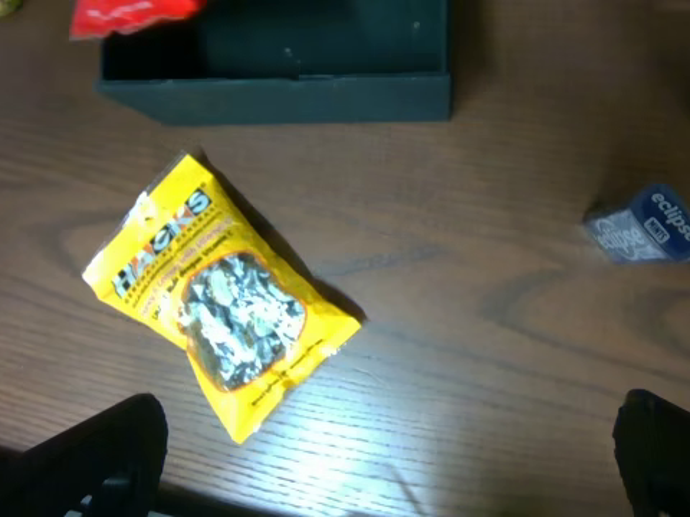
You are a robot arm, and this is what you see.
**If this photo were printed on thin paper and viewed from the front, which side would the yellow crinkled foil snack packet located at (184, 272) be on, left or right?**
left

**Which half of a non-mirrored copy of this photo contains the yellow crinkled foil snack packet located at (184, 272), left or right?**
left

